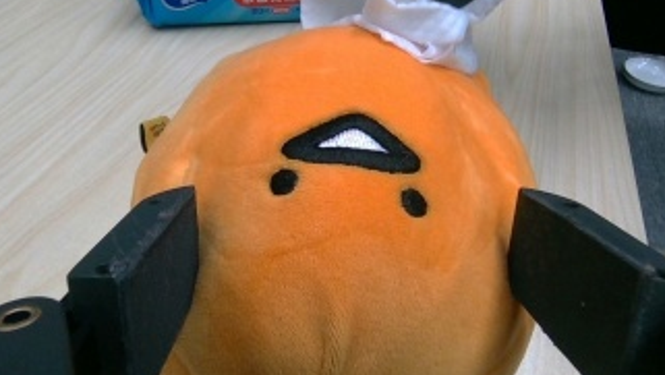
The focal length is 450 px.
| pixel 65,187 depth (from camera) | 21.8 cm. |
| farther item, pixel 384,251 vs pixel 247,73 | Pixel 247,73. |
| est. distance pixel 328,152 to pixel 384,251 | 2.2 cm. |
